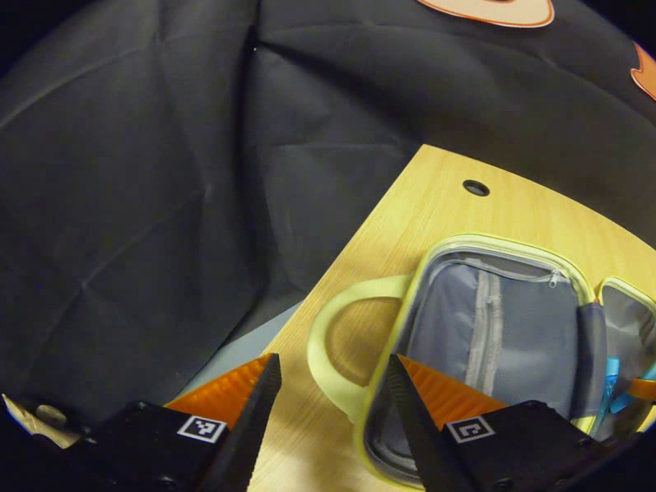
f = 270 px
How far into the scene is the surface at <181, 344>, counting from the camera?
Approximately 0.665 m.
Camera-to-surface at <328, 123> range?
Approximately 0.577 m.
Depth-wise, which is further back, the surface at <472, 373> or the surface at <308, 62>?
The surface at <308, 62>.
From this vantage point, how far off is the surface at <196, 286>?
Approximately 0.645 m.
